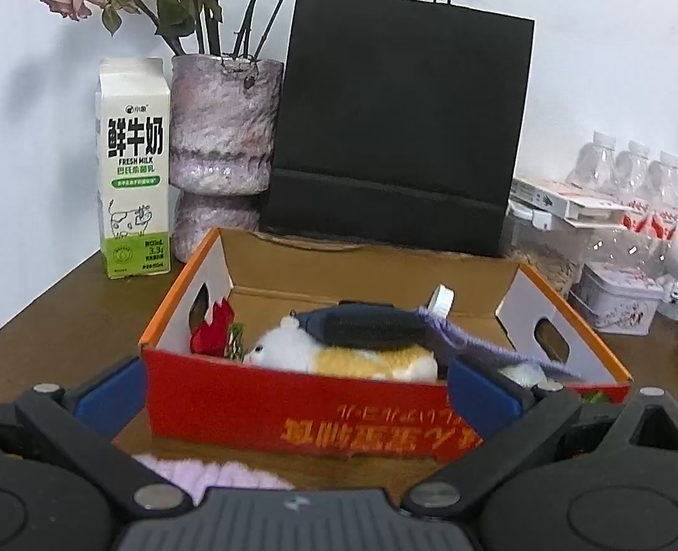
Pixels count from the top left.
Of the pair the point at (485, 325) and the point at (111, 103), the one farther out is the point at (485, 325).
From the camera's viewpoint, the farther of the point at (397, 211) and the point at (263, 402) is the point at (397, 211).
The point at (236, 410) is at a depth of 27 cm.
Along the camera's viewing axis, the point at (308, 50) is 44 cm out.
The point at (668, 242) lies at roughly 55 cm from the camera.
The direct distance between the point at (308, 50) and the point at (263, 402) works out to 35 cm.
